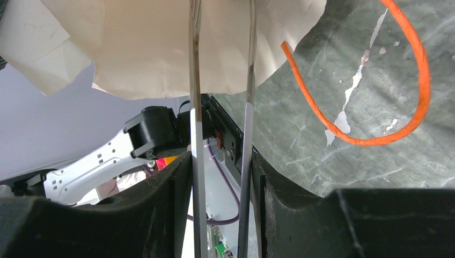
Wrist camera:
Is the gripper more to the left than the paper at column 124, row 34 is? (Y/N)
N
After a 5 inches push forward along its pointing axis, is the end effector still shy of the paper at column 124, row 34? (Y/N)
N
